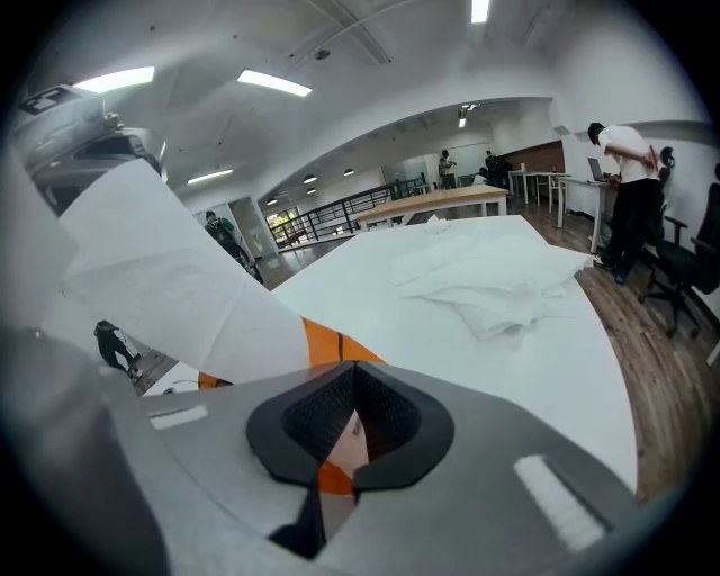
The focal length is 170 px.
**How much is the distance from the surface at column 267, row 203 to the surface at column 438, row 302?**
about 534 cm

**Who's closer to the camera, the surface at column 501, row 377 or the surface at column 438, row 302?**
the surface at column 501, row 377

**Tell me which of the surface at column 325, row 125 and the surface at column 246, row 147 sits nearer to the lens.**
the surface at column 325, row 125

